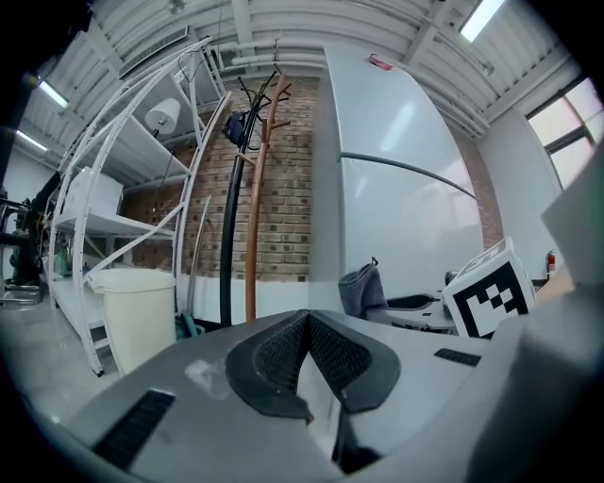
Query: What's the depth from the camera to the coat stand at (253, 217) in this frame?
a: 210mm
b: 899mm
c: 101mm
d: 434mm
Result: d
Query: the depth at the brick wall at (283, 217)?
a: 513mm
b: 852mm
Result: b
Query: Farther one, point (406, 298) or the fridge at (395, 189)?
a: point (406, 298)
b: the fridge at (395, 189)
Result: b
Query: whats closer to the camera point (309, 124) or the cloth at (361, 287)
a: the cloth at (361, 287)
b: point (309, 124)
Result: a
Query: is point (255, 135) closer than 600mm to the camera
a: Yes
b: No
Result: b
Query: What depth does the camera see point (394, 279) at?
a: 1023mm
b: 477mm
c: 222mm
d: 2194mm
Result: c
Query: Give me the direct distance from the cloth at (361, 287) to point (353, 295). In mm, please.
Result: 16mm
